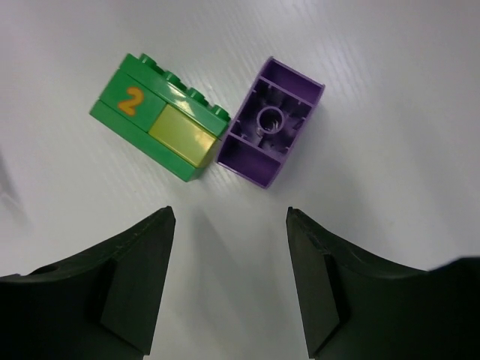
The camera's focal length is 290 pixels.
Counting the purple brick at pixel (282, 99) and the green lego at pixel (160, 82), how many lie further right in the image than the green lego at pixel (160, 82): none or one?
[a] none [b] one
Answer: [b]
If the purple brick at pixel (282, 99) shifted slightly left in the frame, would the horizontal distance between the purple brick at pixel (282, 99) and the green lego at pixel (160, 82) shrink?
[a] yes [b] no
Answer: [a]
